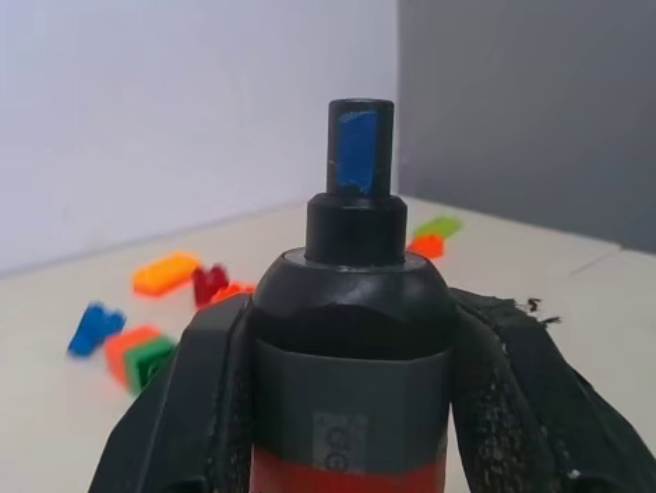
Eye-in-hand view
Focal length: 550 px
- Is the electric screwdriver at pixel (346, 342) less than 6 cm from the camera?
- no
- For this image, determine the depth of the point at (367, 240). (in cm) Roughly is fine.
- 9 cm
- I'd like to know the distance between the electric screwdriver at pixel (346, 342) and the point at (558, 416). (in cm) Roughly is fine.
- 3 cm
